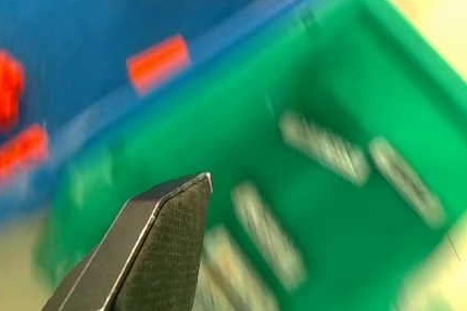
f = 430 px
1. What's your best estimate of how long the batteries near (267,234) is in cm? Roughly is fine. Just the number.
5
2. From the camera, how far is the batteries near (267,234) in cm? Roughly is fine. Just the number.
20
